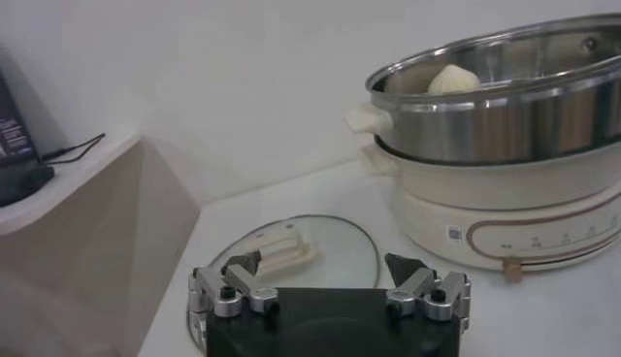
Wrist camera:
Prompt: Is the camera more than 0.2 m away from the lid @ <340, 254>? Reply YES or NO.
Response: YES.

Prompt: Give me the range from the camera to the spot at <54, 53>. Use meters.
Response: About 0.605 m.

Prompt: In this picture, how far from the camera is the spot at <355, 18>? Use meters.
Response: About 0.614 m.

